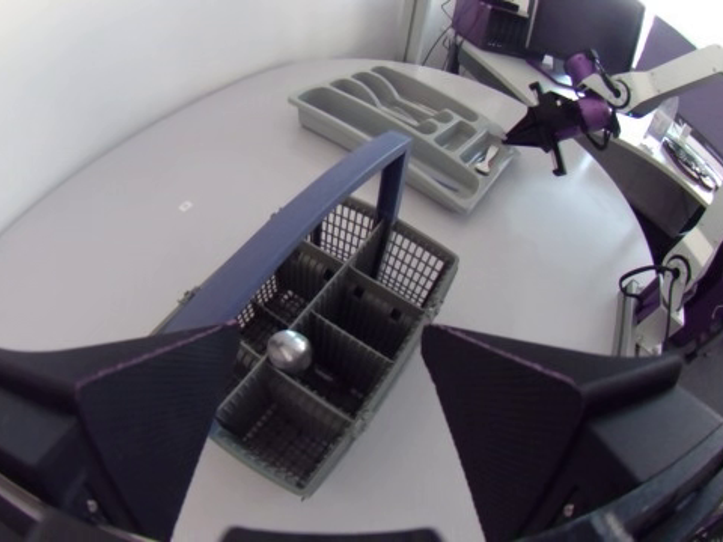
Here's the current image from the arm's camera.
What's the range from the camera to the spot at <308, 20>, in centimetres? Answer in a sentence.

Relative to the camera, the spot at <308, 20> sits at a depth of 73.6 cm.

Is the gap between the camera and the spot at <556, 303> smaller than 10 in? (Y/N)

N

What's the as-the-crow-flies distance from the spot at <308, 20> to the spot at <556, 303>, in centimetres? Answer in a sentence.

A straight line from the spot at <308, 20> to the spot at <556, 303> would be 88.8 cm long.

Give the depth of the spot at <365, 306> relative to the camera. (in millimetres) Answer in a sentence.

The estimated depth of the spot at <365, 306> from the camera is 293 mm.

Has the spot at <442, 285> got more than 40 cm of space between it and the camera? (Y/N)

N

